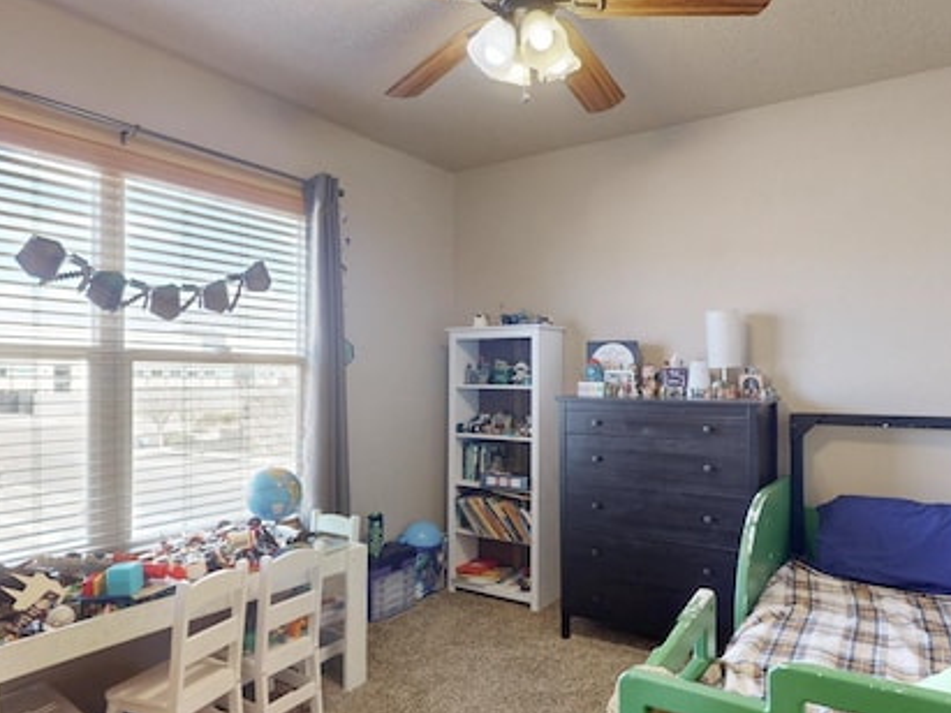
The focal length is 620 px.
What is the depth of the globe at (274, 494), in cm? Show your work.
Opposite edges: (247, 494), (302, 494)
Real span ≈ 22.7 cm
Apparent span = 302 − 247 = 55 px
Distance from the camera = focal length × real span ÷ apparent span = 620 × 22.7 ÷ 55 = 255.9 cm
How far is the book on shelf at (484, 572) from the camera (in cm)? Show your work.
Opposite edges: (455, 568), (522, 575)
Real span ≈ 38.7 cm
Apparent span = √((522 − 455)² + (575 − 568)²) = 67 px
Distance from the camera = focal length × real span ÷ apparent span = 620 × 38.7 ÷ 67 = 358.1 cm
